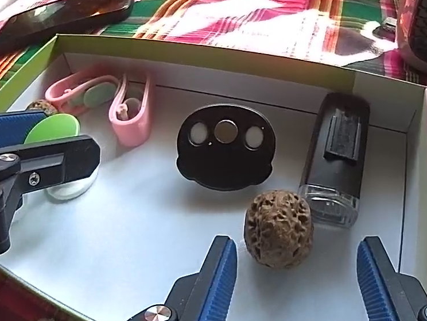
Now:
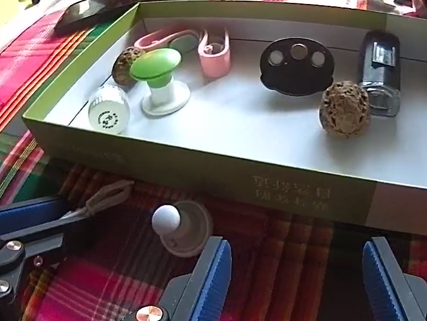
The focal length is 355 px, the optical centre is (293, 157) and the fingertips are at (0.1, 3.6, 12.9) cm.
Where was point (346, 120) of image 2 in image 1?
[274, 256]
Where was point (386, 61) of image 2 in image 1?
[345, 152]
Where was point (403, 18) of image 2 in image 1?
[378, 73]
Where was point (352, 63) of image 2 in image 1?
[304, 135]
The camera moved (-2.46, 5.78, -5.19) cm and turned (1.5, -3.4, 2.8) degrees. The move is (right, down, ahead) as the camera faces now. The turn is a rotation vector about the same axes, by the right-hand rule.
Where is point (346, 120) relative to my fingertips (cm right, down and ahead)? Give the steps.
Same point in image 1: (274, 256)
Lens distortion: small
With the camera's turn undone = (274, 256) rotated by (-1.5, 3.4, -2.8) degrees = (300, 266)
Disparity in y = 266 - 120 = 146 px
Pixels from centre = 266 - 157 = 109 px
Depth = (focal length × move down - pixels from centre × move ahead) / disparity = (355 × 5.78 - 109 × (-5.19)) / 146 = (2051.9 - (-565.71)) / 146 = 2617.61 / 146 = 17.9 cm
Right of the camera = (x - centre x) × depth / focal length = (346 - 293) × 17.9 / 355 = 2.7 cm
Down from the camera = (y - centre y) × depth / focal length = (120 - 157) × 17.9 / 355 = -1.9 cm
Offset = (right, down, depth) - fingertips = (2.7, -1.9, 17.9) - (0.1, 3.6, 12.9) = (2.6, -5.5, 5.0) cm
If I closed now, would that point be between the fingertips? no
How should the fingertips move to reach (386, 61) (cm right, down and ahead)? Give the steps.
Same point in image 1: (345, 152)
Lens distortion: small
With the camera's turn undone = (345, 152) rotated by (-1.5, 3.4, -2.8) degrees = (367, 158)
Disparity in y = 158 - 61 = 97 px
Pixels from centre = 158 - 157 = 1 px
Depth = (focal length × move down - pixels from centre × move ahead) / disparity = (355 × 5.78 - 1 × (-5.19)) / 97 = (2051.9 - (-5.19)) / 97 = 2057.09 / 97 = 21.2 cm
Right of the camera ≈ 5.8 cm
Down from the camera ≈ -6.0 cm
Offset = (right, down, depth) - fingertips = (5.8, -6.0, 21.2) - (0.1, 3.6, 12.9) = (5.7, -9.6, 8.3) cm
If I closed now, would that point be between the fingertips? no
